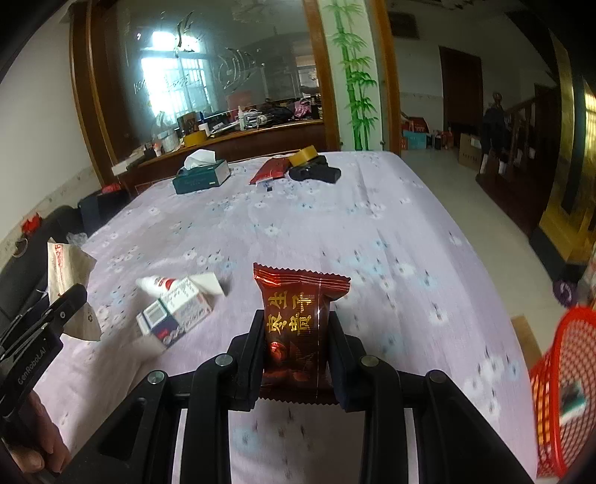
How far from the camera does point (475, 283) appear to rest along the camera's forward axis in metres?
0.193

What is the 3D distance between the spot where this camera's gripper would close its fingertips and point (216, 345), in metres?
0.116

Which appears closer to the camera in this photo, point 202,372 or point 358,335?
point 202,372

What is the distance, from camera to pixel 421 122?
299.5 cm

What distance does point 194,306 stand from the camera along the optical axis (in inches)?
8.50

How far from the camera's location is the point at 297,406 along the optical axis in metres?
0.147

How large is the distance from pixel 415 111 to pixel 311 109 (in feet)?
12.373

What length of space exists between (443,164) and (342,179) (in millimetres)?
3101

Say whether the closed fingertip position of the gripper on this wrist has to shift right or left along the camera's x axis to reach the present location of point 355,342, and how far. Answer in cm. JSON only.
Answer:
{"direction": "right", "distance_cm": 2.5}

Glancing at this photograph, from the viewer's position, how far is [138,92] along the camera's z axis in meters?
0.864

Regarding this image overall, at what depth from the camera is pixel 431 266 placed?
23.1 cm

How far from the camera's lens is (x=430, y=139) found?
3.088 meters

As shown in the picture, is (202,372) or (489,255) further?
(489,255)

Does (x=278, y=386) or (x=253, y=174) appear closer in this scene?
(x=278, y=386)

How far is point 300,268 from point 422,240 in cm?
16.5

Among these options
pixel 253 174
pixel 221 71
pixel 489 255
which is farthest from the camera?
pixel 489 255

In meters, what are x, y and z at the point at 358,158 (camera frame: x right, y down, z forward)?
(0.176, -0.274, 0.570)

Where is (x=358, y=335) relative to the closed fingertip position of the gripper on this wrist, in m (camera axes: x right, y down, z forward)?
(0.056, 0.032, 0.058)

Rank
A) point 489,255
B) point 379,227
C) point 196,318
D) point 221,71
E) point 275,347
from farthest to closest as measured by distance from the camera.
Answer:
point 489,255
point 221,71
point 379,227
point 196,318
point 275,347

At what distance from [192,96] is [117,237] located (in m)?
0.860

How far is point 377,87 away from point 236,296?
3.253 ft

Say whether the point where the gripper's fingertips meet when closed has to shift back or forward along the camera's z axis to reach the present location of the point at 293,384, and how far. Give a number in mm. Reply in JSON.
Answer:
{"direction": "back", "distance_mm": 33}

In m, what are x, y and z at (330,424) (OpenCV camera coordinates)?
(0.026, 0.120, 0.132)

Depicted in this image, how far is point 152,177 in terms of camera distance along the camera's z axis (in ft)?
3.222

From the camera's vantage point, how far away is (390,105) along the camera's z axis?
660mm

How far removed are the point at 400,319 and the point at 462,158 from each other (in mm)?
3603

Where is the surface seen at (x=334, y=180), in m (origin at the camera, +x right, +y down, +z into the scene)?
(0.084, -0.162, 0.454)
